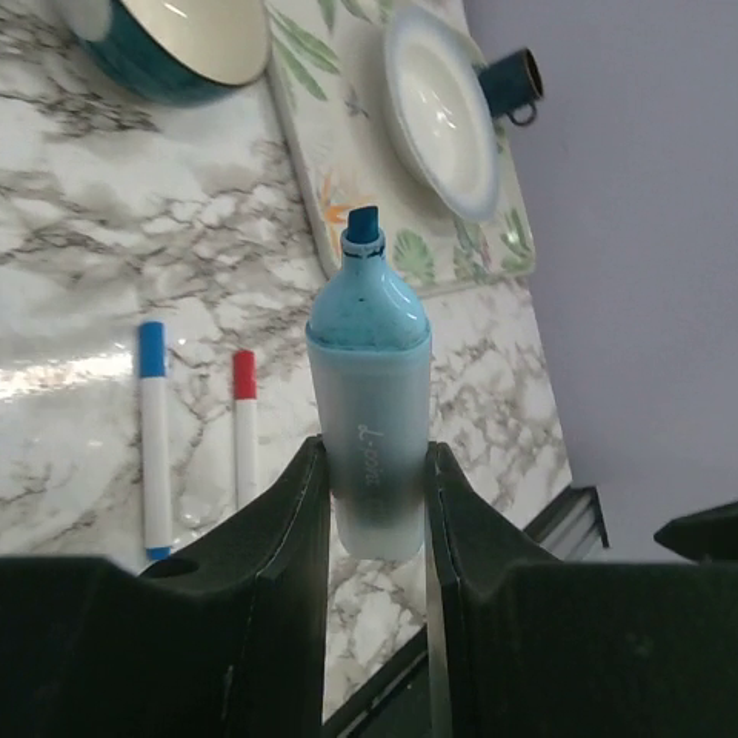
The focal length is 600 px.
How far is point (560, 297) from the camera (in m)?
0.847
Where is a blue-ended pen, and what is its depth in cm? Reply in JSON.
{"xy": [156, 485], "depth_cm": 30.1}
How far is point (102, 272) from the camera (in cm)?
30.6
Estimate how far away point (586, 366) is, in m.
0.840
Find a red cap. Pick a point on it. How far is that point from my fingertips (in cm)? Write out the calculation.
Where the fingertips would meet: at (382, 452), depth ~ 14.9 cm
Red cap: at (245, 369), depth ~ 36.6 cm
Ahead = object depth - fingertip depth = 36.6 - 14.9 = 21.7 cm
Right of the fingertips ~ -9.3 cm
Down from the fingertips ~ -2.3 cm
Total distance = sqrt(ahead**2 + right**2 + down**2) = sqrt(21.7**2 + (-9.3)**2 + (-2.3)**2) = 23.7 cm
